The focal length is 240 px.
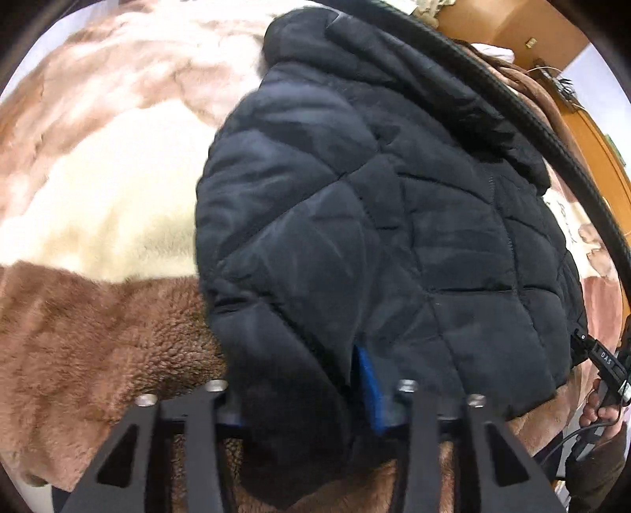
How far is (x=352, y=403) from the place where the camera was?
8.9 centimetres

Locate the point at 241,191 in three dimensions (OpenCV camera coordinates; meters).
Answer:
(-0.030, -0.036, 0.094)

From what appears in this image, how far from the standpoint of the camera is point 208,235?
3.57 inches

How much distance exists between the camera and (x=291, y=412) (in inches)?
3.01

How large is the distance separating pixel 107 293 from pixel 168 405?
3.52 inches

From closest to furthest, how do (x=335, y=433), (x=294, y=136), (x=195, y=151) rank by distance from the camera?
(x=335, y=433)
(x=294, y=136)
(x=195, y=151)

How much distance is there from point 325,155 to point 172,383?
0.453ft

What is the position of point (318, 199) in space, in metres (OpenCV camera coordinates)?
(0.002, -0.032, 0.097)

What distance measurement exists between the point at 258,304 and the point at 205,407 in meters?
0.04

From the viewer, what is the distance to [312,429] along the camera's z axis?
0.08 meters

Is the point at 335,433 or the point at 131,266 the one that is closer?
the point at 335,433

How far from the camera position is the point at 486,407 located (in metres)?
0.06

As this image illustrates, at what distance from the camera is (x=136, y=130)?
136 mm

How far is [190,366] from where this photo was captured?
10.6 cm

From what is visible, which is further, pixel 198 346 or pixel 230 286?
pixel 198 346

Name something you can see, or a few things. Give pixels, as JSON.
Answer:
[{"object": "black jacket", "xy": [375, 221]}]

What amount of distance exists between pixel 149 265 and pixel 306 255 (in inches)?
3.81

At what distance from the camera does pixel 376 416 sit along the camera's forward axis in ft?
0.21
